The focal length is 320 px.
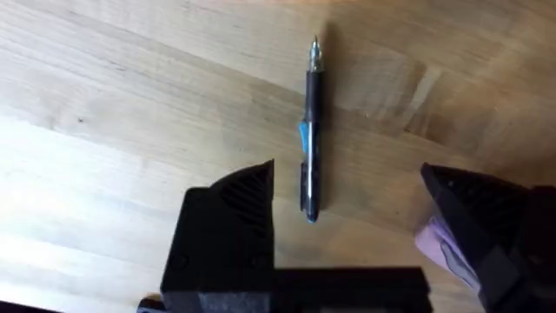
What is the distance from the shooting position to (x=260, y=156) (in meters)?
0.244

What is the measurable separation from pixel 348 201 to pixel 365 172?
31mm

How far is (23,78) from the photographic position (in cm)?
21.6

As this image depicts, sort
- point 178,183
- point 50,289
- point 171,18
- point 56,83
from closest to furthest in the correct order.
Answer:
1. point 171,18
2. point 56,83
3. point 178,183
4. point 50,289

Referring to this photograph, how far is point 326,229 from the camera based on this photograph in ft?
0.933

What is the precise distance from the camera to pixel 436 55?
0.647ft

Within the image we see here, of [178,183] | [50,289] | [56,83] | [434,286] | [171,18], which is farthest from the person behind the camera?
[50,289]

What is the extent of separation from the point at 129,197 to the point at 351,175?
0.618 ft

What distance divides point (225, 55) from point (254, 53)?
18 millimetres

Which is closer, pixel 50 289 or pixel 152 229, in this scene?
pixel 152 229

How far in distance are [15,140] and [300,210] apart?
9.12 inches

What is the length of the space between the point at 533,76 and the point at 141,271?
0.371m

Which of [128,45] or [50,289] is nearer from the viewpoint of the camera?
[128,45]

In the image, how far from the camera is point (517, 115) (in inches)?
8.54

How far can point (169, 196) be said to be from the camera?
10.62 inches

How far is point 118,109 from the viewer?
22.6cm

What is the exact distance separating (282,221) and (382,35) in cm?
16.8

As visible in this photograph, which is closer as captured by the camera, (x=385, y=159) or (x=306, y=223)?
(x=385, y=159)

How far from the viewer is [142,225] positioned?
29.1 centimetres

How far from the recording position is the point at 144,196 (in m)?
0.271

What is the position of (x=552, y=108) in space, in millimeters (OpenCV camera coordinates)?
(187, -35, 213)

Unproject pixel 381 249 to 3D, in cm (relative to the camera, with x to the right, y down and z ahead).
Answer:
(9.9, 8.4, 29.6)

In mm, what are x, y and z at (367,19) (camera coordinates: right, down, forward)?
(55, -83, 187)
